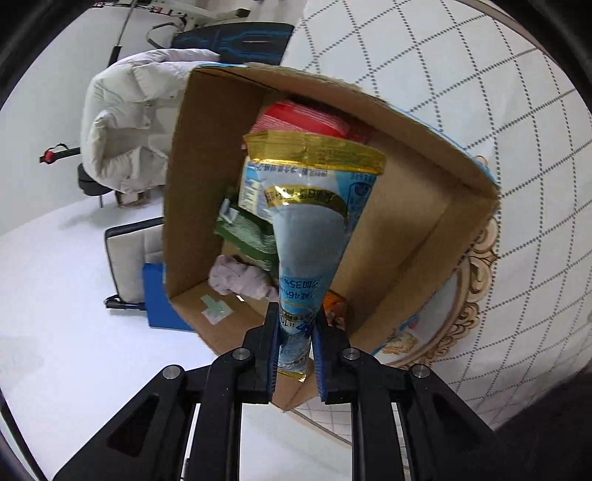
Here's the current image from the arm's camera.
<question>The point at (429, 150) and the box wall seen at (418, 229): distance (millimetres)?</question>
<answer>92 mm</answer>
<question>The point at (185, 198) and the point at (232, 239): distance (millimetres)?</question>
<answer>77 mm</answer>
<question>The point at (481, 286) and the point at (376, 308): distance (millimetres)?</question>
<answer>126 mm</answer>
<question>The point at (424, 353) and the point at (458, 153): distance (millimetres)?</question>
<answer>257 mm</answer>
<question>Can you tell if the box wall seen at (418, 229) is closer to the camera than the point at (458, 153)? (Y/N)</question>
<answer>N</answer>
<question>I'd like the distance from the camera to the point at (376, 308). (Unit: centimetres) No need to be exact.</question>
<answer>24 cm</answer>
